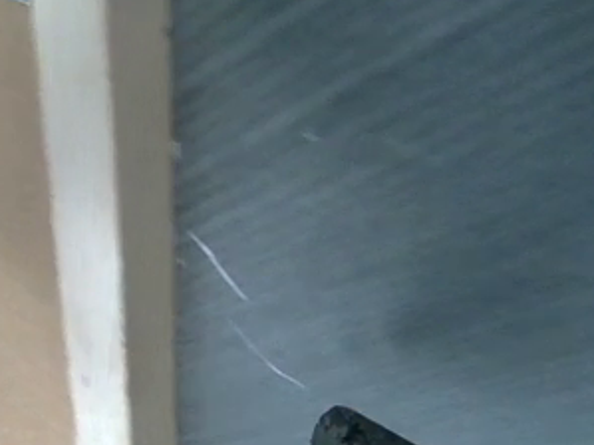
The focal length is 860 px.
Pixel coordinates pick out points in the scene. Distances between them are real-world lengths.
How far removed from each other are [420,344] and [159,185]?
5.5 cm

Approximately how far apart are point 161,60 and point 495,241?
6.3 cm

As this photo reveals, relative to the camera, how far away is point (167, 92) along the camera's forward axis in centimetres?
15.7

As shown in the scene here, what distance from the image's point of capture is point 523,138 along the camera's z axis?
0.14 metres

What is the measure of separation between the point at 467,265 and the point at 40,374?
0.352ft

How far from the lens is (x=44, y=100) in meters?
0.16

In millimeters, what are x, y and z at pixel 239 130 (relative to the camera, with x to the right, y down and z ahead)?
(-11, -16, 156)

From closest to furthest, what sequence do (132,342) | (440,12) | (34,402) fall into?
(440,12) < (132,342) < (34,402)

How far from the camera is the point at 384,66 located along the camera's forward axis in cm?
14.3

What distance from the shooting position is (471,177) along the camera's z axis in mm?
145

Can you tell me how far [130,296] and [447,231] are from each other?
6.0 cm

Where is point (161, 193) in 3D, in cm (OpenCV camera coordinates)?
(-2.6, -0.6, 16.5)

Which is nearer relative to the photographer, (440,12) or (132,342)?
(440,12)

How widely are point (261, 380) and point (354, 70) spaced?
6.7 centimetres

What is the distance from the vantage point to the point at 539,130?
0.456ft

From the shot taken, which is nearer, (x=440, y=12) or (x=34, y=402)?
(x=440, y=12)

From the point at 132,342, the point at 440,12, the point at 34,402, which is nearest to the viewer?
the point at 440,12

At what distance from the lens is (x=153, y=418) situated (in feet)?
0.61

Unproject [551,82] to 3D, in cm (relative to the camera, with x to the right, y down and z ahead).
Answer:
(3.4, -1.9, 13.6)

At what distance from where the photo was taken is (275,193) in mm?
159

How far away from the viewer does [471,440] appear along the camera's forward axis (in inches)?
6.53
